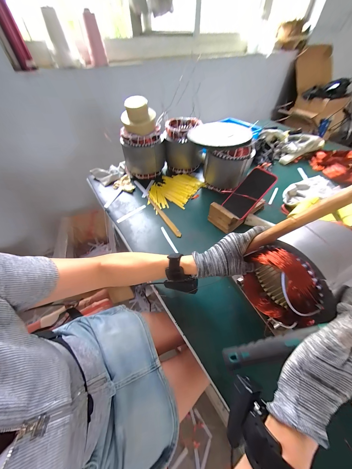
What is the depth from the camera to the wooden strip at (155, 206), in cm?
59.1
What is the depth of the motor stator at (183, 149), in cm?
68.8
